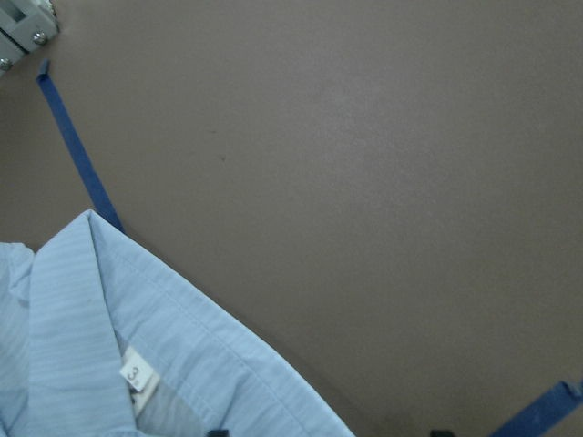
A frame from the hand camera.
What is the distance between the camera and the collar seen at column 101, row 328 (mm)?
219 millimetres

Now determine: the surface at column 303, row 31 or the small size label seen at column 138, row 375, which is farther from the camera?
the surface at column 303, row 31

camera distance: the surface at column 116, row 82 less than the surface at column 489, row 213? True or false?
false

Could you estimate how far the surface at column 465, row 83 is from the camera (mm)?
219 millimetres

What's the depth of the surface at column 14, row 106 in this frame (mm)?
309 millimetres

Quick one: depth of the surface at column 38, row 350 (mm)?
225 millimetres

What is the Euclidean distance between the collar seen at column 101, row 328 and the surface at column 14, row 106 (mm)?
198 millimetres

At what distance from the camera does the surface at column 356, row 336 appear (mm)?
185 millimetres

